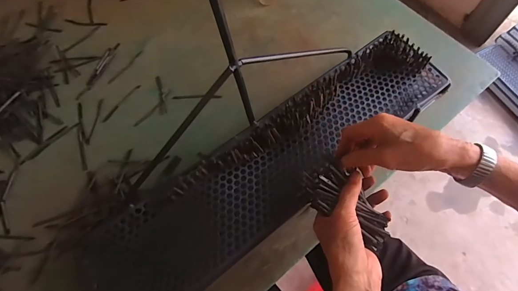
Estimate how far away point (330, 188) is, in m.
0.354
